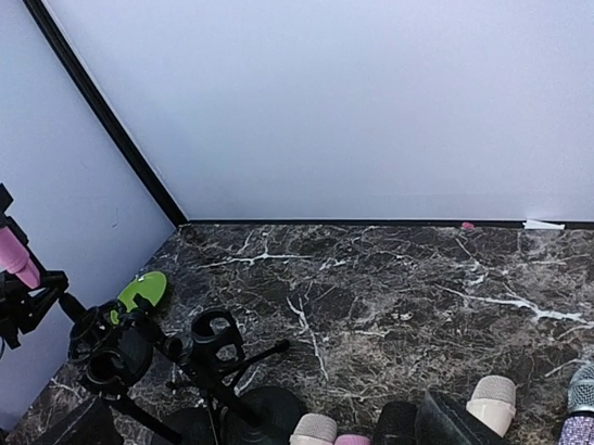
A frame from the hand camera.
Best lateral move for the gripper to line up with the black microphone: right.
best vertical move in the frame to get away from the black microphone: up
